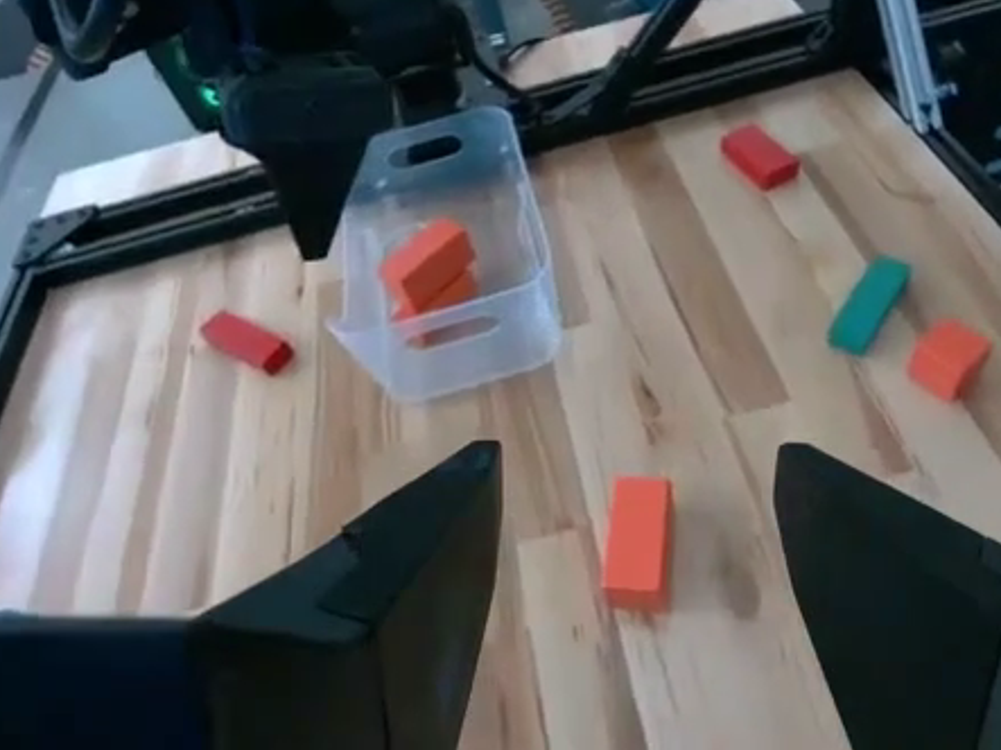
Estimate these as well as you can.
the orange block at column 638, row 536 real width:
3.1 cm
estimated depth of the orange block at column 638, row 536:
36.6 cm
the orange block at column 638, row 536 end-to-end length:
6.6 cm
